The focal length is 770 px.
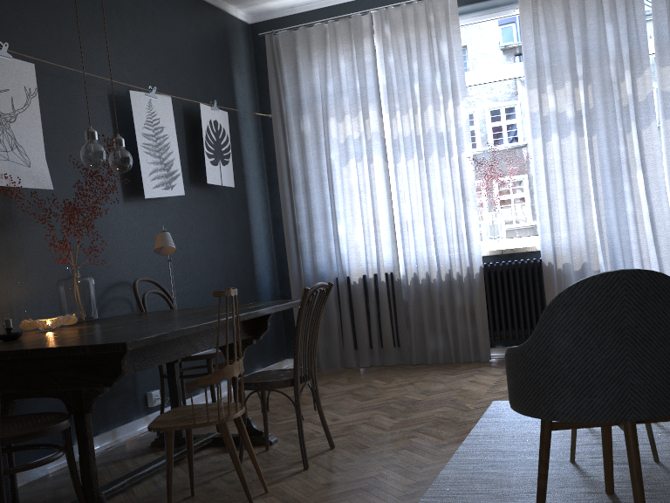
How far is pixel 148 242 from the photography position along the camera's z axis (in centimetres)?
493

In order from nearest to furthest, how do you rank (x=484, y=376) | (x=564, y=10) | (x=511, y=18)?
1. (x=484, y=376)
2. (x=564, y=10)
3. (x=511, y=18)

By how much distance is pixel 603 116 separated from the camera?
551 cm

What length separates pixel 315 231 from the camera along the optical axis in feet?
20.8

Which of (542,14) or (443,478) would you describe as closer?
(443,478)

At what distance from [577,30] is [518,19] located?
636 millimetres

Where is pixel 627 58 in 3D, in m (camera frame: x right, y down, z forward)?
(2.05, -1.34, 5.45)

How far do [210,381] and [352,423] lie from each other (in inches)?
61.3

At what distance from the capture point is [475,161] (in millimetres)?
6226

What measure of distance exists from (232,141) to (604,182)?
2817mm

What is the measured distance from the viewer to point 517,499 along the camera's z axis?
8.95 feet

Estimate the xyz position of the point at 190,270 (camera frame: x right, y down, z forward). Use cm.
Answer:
(-100, 13, 536)

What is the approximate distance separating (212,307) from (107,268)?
32.2 inches

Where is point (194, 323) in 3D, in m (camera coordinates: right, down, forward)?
(-0.56, 0.29, 3.08)

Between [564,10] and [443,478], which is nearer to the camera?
[443,478]

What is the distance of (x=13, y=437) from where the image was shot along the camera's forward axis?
102 inches

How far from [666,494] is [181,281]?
3459mm

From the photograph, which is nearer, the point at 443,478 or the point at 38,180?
the point at 443,478

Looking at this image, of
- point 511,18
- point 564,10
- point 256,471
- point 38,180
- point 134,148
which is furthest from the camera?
point 511,18

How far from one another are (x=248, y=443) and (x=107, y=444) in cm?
151

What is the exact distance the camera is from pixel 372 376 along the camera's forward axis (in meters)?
5.72

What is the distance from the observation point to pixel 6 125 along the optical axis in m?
3.76

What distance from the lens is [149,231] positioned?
495cm
